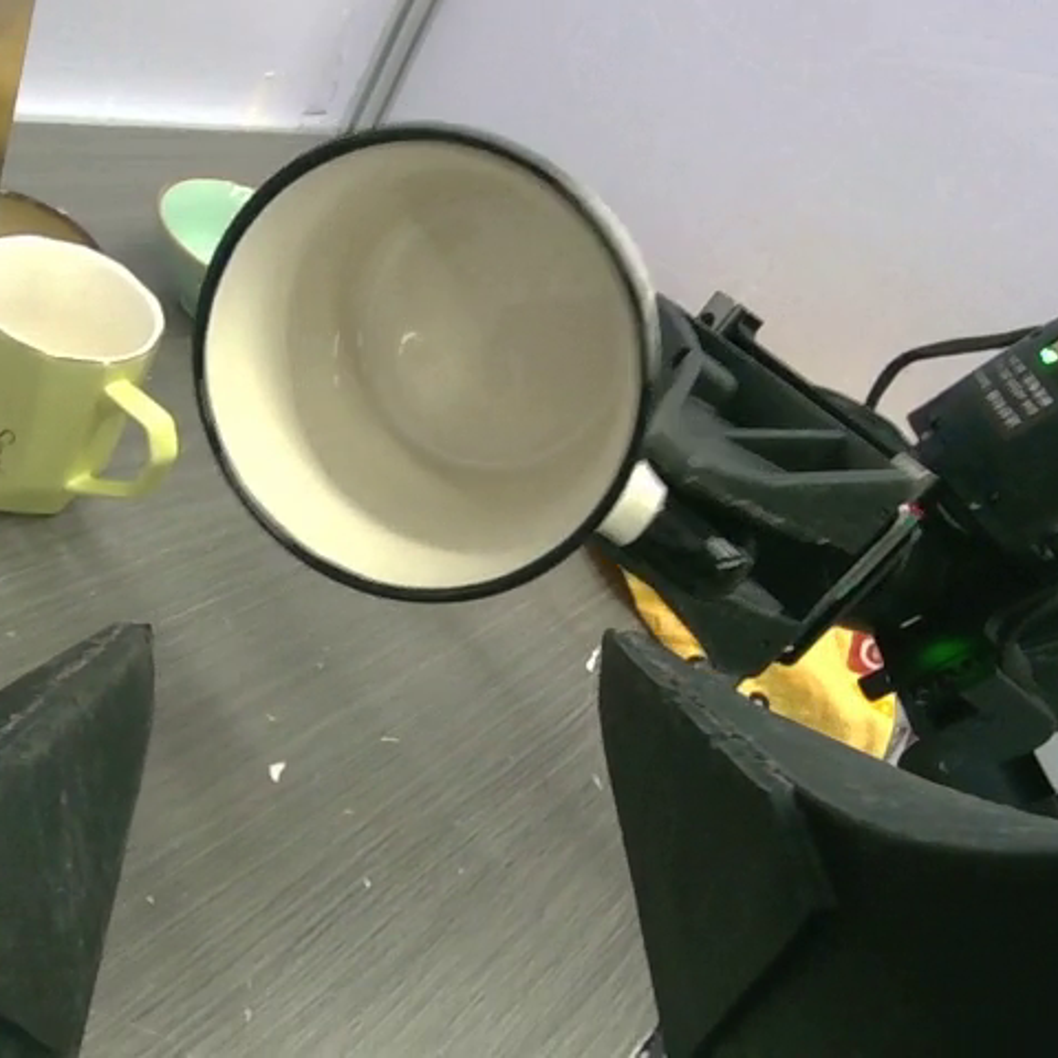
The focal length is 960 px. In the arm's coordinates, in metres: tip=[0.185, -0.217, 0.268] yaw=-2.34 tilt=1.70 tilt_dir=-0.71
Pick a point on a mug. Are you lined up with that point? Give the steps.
Mug: at (69, 318)
Spot straight below the gripper: below the picture
Gap right in the picture ≈ -0.082 m
Gap up in the picture ≈ 0.267 m
Picture right, in the arm's axes = (cos(yaw), sin(yaw)) = (cos(-2.34), sin(-2.34)) = (-0.696, -0.718)
Picture up, in the arm's axes = (-sin(yaw), cos(yaw)) = (0.718, -0.696)
Move = gap right × picture right + gap up × picture up = -0.082 × (-0.696, -0.718) + 0.267 × (0.718, -0.696) = (0.249, -0.127) m
Goal = tip + move = (0.185, -0.217) + (0.249, -0.127) = (0.434, -0.344) m
Length of the move = √(0.249² + (-0.127)²) = 0.280 m
Lined up (within 0.02 m)? 0.280 ≥ 0.02, so no
